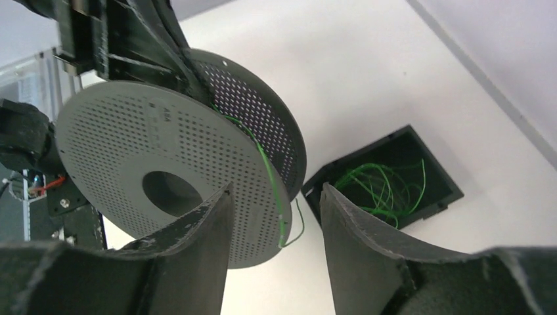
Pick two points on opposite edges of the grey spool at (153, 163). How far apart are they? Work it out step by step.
Real span ≈ 17.4 cm
Opposite edges: (55, 133), (275, 202)
Apparent span = √((275 - 55)² + (202 - 133)²) = 231 px
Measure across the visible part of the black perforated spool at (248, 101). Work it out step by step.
Real span ≈ 12.9 cm
Opposite edges: (209, 52), (305, 174)
Apparent span = √((305 - 209)² + (174 - 52)²) = 155 px
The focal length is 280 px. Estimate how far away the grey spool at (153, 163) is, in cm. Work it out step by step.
Depth = focal length × real span / apparent span = 280 × 17.4 / 231 = 21.1 cm
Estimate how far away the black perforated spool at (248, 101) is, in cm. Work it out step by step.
Depth = focal length × real span / apparent span = 280 × 12.9 / 155 = 23.3 cm
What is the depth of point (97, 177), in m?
0.232
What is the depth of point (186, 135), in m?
0.177
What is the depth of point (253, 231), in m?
0.223
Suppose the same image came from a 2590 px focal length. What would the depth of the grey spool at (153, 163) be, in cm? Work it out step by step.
Depth = focal length × real span / apparent span = 2590 × 17.4 / 231 = 195.1 cm
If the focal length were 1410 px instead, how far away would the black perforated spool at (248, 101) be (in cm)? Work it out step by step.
Depth = focal length × real span / apparent span = 1410 × 12.9 / 155 = 117.3 cm
